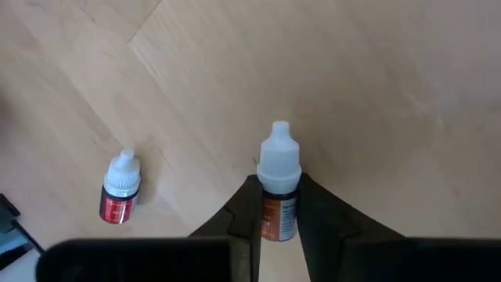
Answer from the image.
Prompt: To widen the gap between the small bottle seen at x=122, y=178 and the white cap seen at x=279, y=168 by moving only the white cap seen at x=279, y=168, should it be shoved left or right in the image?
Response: Right

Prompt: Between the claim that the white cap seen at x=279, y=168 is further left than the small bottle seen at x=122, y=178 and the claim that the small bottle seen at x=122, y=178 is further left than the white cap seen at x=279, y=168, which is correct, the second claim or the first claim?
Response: The second claim

